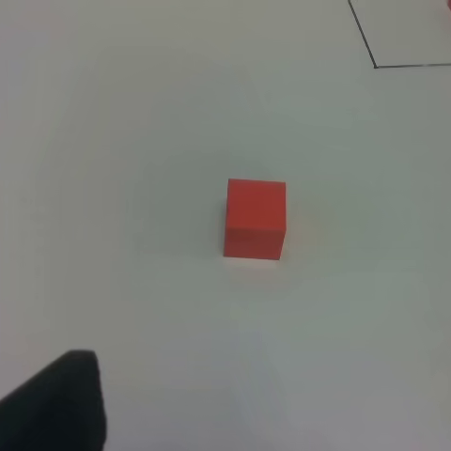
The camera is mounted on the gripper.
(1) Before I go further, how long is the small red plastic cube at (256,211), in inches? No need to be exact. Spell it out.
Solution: Two inches
